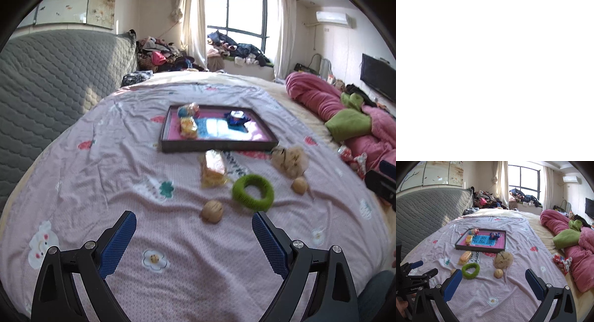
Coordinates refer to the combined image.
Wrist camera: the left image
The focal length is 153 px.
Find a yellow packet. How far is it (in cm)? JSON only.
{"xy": [189, 127], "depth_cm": 39.1}
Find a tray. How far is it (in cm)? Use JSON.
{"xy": [219, 146], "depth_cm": 35.7}
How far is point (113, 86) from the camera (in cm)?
90.2
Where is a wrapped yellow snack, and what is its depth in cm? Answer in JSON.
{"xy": [213, 169], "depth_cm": 27.1}
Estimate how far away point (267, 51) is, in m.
2.343
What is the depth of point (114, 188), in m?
0.261
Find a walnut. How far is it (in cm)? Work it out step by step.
Position in the image: (212, 211)
Endpoints: (202, 208), (223, 215)
Size in the image = √((223 − 202)² + (215 − 208)²) = 22 px
Physical size ≈ 3.2 cm
Depth = focal length × physical size / size in the image = 153 × 3.2 / 22 = 22.3 cm
